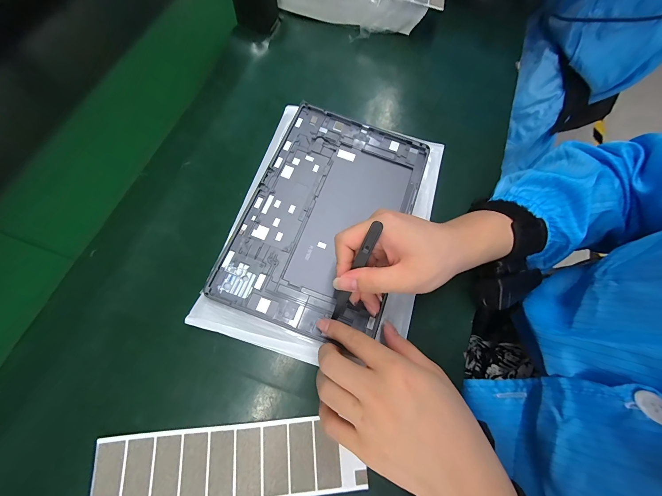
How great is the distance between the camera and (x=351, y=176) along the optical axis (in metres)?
0.332

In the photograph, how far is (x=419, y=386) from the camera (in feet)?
0.658

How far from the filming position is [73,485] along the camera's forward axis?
0.227 meters

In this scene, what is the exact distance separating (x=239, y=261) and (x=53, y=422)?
203mm

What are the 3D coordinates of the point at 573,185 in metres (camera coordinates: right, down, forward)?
(0.220, -0.056, 0.259)

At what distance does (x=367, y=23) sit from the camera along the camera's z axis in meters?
0.408

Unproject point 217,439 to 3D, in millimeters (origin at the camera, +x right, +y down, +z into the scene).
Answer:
(-95, 159, 238)

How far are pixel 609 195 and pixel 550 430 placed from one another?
0.209 m

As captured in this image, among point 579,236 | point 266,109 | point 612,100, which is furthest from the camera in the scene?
point 612,100

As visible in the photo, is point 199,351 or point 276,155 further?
point 276,155

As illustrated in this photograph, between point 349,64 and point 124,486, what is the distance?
1.731 feet

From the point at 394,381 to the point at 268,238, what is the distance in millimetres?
179

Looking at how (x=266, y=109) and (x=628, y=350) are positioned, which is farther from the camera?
(x=266, y=109)

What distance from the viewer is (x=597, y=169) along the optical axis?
0.847ft

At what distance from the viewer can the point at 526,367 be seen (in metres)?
0.272

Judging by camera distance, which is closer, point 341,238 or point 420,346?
point 341,238

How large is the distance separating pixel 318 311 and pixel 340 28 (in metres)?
0.412

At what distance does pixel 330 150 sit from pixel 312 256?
13.4 cm

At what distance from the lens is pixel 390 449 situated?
190 millimetres

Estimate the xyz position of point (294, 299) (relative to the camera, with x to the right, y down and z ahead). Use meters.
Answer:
(-0.035, 0.050, 0.280)

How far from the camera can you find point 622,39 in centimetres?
46.9

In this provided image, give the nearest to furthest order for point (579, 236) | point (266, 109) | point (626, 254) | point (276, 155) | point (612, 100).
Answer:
point (626, 254) → point (579, 236) → point (276, 155) → point (266, 109) → point (612, 100)

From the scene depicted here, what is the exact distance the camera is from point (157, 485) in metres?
0.229
